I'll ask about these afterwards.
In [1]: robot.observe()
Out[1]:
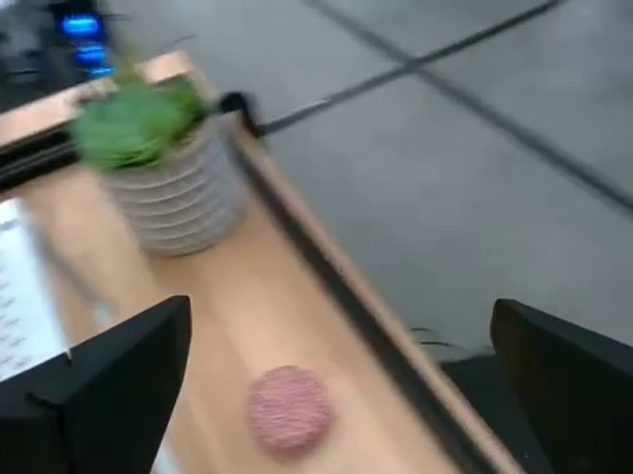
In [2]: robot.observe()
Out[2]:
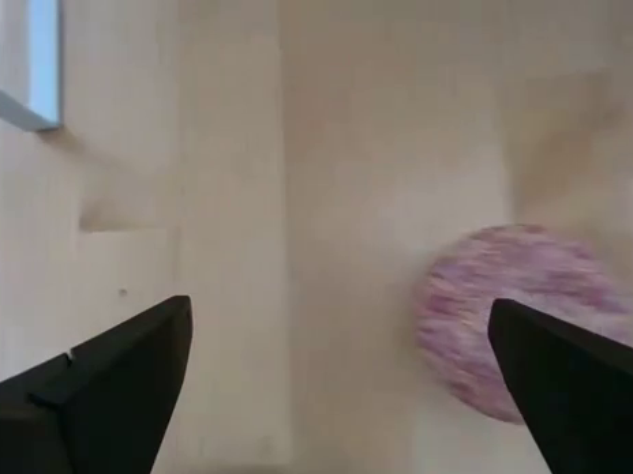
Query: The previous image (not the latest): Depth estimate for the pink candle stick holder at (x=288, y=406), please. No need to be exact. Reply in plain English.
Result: The camera is 33 centimeters from the pink candle stick holder at (x=288, y=406).
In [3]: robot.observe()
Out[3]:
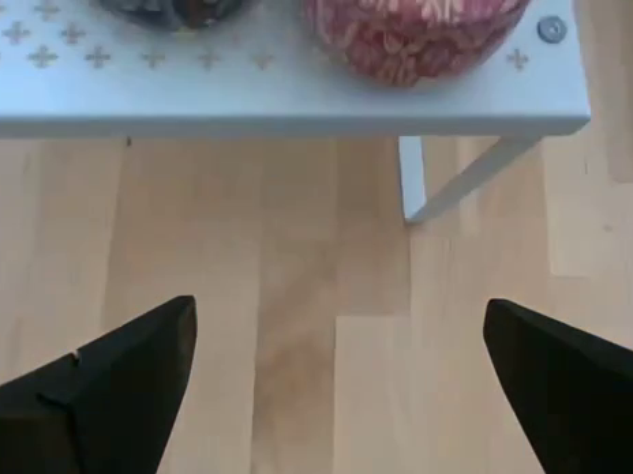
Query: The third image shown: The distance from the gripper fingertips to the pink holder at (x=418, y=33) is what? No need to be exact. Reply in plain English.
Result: 7 centimeters, roughly.
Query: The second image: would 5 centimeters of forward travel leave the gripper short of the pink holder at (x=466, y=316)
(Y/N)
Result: N.
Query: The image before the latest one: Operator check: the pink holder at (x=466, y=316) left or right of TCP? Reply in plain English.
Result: Right!
